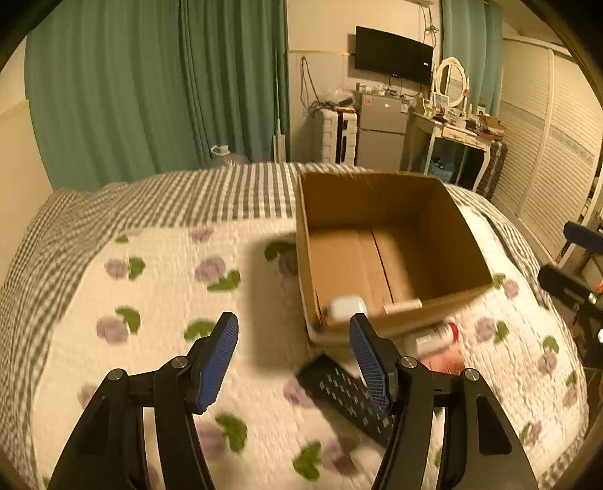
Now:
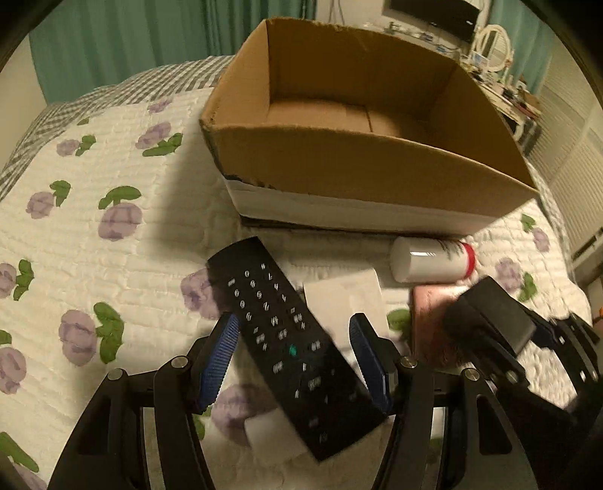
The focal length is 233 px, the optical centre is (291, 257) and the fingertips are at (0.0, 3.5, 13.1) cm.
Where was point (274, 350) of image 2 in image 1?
[361, 414]
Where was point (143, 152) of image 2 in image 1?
[206, 287]
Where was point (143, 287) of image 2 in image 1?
[253, 397]
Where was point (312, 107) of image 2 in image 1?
[335, 239]
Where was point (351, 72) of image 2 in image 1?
[361, 206]
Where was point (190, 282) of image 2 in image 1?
[288, 389]
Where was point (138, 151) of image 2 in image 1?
[200, 285]
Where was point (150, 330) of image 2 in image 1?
[269, 424]
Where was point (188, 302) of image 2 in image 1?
[290, 401]
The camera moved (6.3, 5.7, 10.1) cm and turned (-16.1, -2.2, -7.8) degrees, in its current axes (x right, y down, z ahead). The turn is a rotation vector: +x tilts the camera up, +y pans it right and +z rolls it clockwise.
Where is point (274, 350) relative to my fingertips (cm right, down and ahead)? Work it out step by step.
Same point in image 1: (361, 414)
Lens distortion: too large to triangulate
Depth by eye: about 11.5 cm
Right of the camera: about -0.9 cm
Down from the camera: about 4.9 cm
Offset = (right, down, depth) - fingertips = (-0.9, 4.9, 11.5) - (0.0, 3.5, 13.1) = (-0.9, 1.4, -1.6) cm
Is that point where the fingertips would close? yes
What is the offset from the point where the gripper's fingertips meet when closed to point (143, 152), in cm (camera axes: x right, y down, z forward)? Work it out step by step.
Same point in image 1: (206, 287)
Lens distortion: too large to triangulate
Depth by eye: about 20.0 cm
Right of the camera: about -16.5 cm
Down from the camera: about -11.7 cm
Offset = (right, down, depth) - fingertips = (-16.5, -11.7, 20.0) - (0.0, 3.5, 13.1) = (-16.5, -15.2, 6.9) cm
Is that point where the fingertips would close? no
